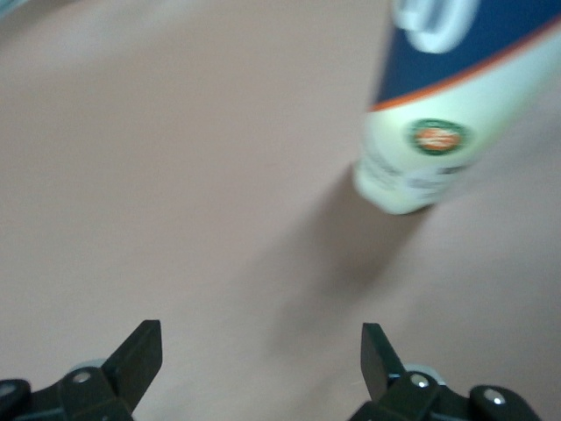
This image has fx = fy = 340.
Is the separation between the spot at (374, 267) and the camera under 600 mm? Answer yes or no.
Yes
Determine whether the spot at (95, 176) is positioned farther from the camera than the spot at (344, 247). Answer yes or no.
Yes
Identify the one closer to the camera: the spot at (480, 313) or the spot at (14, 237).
That would be the spot at (480, 313).
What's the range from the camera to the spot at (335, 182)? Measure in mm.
Approximately 287 mm.
